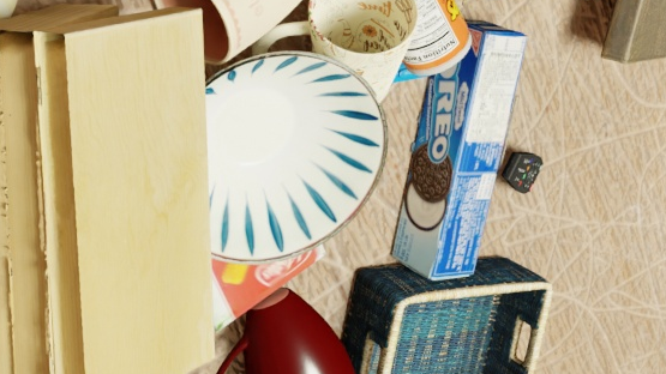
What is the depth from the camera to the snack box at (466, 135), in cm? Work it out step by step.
Edge pixels: (486, 22), (424, 277)
Actual size parallel to the image plane ≈ 23.1 cm
Apparent size = √((486 − 424)² + (277 − 22)²) = 262 px
Focal length ≈ 1100 px
Depth = focal length × actual size / apparent size = 1100 × 23.1 / 262 = 97.0 cm
